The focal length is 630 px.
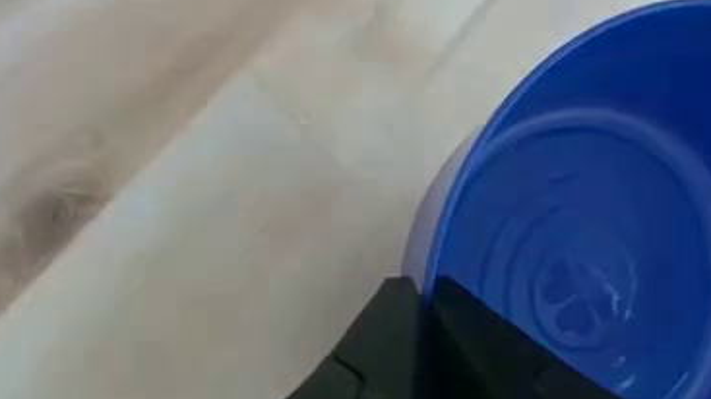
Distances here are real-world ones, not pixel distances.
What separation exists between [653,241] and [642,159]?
21 millimetres

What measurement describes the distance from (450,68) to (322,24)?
0.161 ft

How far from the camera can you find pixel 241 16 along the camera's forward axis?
18.0 centimetres

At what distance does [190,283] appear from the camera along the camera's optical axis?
16.4 cm

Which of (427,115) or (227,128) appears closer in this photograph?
(227,128)

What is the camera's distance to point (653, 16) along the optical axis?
0.425ft

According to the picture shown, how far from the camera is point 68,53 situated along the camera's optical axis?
157 mm

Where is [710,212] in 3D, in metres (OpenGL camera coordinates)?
(0.091, -0.003, -0.159)

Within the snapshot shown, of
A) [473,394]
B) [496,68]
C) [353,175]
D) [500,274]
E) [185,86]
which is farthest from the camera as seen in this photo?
[496,68]

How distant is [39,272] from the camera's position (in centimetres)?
14.8

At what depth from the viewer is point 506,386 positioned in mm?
67

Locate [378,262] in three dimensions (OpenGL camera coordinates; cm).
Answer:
(0.7, -1.9, -19.3)

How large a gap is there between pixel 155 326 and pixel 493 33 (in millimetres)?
153

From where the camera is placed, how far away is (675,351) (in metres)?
0.158

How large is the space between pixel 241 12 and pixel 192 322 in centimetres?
8.8

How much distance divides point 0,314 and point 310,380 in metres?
0.106

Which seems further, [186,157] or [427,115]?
[427,115]

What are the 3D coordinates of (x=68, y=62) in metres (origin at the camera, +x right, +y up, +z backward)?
(-0.071, 0.034, -0.156)

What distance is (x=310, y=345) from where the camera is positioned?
179mm

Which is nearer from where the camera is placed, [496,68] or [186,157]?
[186,157]

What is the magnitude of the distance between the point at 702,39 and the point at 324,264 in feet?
0.367

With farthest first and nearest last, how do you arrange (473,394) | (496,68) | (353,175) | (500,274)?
(496,68) > (353,175) > (500,274) > (473,394)

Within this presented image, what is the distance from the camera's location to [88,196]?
155mm
